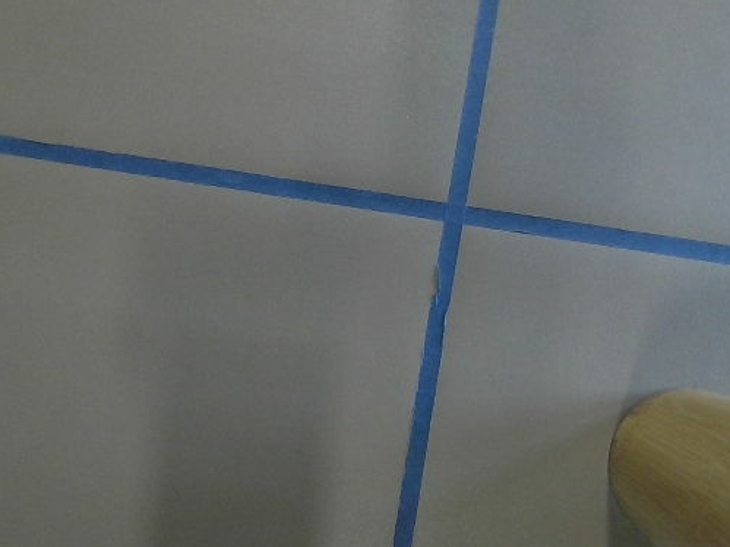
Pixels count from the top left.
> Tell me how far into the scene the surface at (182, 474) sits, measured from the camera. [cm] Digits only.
36.0
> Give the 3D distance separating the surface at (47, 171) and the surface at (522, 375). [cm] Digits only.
27.8
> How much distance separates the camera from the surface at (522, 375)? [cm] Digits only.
35.6
